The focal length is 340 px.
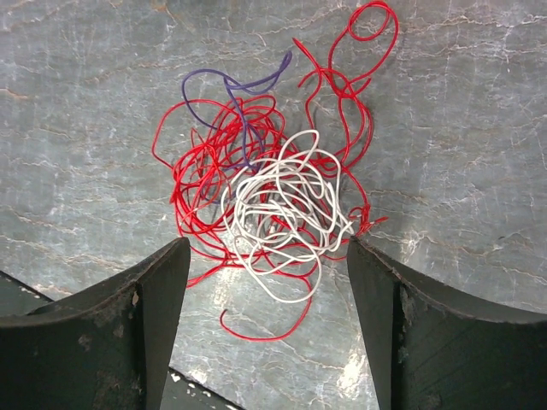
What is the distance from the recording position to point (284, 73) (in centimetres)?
25.9

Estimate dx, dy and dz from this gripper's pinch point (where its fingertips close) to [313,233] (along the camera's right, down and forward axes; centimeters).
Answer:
(3.4, 0.3, 10.5)

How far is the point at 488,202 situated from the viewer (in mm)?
222

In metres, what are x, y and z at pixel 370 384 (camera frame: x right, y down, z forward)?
(0.073, 0.134, 0.247)

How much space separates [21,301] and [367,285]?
1.222 ft

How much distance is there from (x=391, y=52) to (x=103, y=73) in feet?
0.822

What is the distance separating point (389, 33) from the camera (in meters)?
0.237

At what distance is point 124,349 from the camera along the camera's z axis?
83mm

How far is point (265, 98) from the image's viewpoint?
0.864 ft

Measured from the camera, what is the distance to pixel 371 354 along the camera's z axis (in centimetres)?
11.7

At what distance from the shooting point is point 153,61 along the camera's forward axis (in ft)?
0.955

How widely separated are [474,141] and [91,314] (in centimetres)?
24.2

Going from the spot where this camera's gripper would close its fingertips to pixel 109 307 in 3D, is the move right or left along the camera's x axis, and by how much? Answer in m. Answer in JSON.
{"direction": "left", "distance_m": 0.036}

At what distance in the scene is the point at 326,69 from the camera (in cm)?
24.2

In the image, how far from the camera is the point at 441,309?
0.236 ft

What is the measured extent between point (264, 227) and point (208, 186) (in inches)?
2.16

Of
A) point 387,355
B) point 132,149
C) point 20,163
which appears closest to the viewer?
point 387,355

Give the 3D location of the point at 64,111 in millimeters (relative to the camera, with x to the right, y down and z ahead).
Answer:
(-201, -91, 320)

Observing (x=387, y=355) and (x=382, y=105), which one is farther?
(x=382, y=105)

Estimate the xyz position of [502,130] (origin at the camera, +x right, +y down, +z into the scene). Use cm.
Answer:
(15.3, -5.0, 21.9)

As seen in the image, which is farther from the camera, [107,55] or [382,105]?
[107,55]

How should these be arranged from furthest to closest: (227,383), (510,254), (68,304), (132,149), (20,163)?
1. (20,163)
2. (132,149)
3. (227,383)
4. (510,254)
5. (68,304)

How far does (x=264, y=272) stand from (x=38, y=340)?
0.634 ft

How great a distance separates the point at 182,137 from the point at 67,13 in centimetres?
17.6

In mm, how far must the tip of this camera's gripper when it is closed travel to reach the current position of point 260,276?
126

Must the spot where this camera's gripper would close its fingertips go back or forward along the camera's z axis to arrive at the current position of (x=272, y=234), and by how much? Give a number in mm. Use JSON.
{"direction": "forward", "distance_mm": 94}

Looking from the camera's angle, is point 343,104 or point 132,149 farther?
point 132,149
